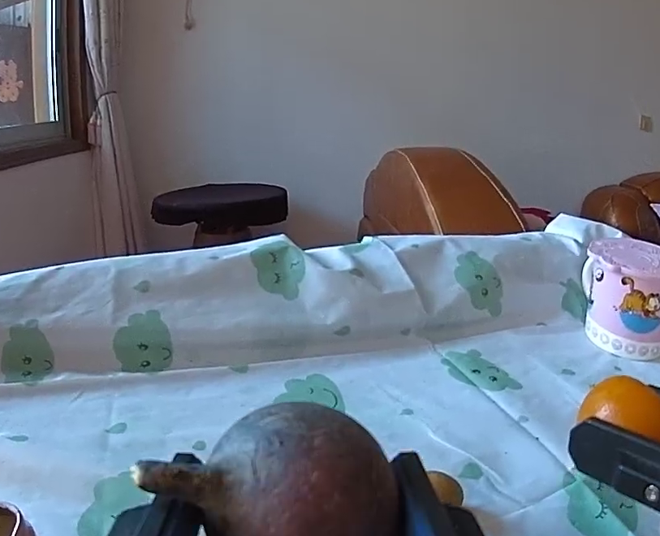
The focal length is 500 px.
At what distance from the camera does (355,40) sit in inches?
89.67

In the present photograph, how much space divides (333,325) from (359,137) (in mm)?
2161

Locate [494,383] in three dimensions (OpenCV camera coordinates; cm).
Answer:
(11.5, 7.7, 32.4)

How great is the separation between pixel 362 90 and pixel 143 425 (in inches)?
91.07

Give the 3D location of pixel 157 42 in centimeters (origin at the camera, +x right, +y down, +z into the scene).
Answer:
(-84.8, -118.0, 224.8)

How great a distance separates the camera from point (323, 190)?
8.169 feet

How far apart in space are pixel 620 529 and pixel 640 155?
2.863 metres

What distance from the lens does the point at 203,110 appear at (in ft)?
7.737

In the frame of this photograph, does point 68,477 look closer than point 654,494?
No

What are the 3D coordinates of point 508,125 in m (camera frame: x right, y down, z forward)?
(0.921, -0.755, 2.386)

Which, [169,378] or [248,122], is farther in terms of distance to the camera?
[248,122]

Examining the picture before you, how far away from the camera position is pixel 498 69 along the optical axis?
2.302m

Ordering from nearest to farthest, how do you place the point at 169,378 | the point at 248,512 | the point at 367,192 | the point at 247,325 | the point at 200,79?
1. the point at 248,512
2. the point at 169,378
3. the point at 247,325
4. the point at 367,192
5. the point at 200,79

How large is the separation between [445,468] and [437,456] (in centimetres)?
1.1

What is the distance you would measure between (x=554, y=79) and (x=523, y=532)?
2630mm

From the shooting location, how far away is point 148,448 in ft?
0.815

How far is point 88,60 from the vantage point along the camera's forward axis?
6.318 ft

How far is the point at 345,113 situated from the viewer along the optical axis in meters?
2.384

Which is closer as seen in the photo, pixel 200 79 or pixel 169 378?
pixel 169 378

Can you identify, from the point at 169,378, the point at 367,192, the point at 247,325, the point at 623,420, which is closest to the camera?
the point at 623,420

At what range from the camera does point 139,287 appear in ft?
1.186

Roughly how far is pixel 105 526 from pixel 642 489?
0.709ft

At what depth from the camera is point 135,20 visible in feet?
7.234
